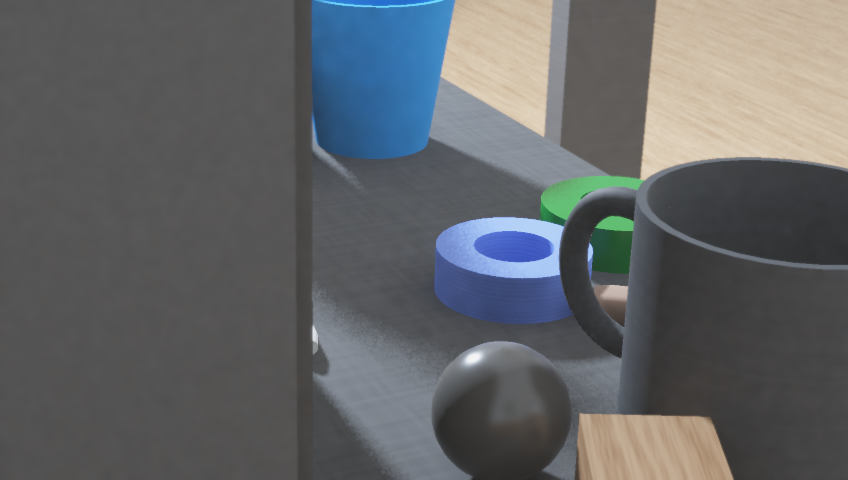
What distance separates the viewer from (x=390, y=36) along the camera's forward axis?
2.235ft

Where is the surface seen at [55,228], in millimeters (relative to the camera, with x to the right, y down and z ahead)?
(-65, -2, 254)

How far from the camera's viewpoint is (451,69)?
398.8 centimetres

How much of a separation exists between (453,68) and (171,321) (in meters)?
3.769

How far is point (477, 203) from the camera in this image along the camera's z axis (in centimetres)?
66.1

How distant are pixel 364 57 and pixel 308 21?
43.5 centimetres

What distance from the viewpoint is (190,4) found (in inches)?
9.51

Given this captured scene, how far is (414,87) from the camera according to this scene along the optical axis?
702 millimetres

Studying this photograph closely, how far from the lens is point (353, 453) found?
17.86 inches

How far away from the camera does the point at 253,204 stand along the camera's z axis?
0.257 metres

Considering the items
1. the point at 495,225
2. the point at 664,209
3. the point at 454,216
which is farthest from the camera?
the point at 454,216

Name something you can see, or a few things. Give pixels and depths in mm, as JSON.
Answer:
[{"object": "ball", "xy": [501, 411], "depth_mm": 416}]

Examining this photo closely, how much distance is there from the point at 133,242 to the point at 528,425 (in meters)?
0.188

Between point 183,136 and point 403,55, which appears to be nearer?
point 183,136

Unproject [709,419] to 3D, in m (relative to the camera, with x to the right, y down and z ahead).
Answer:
(0.081, 0.051, 0.405)

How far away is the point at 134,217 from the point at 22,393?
41 mm

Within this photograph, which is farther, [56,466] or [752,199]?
[752,199]

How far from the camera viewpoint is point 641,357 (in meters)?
0.429
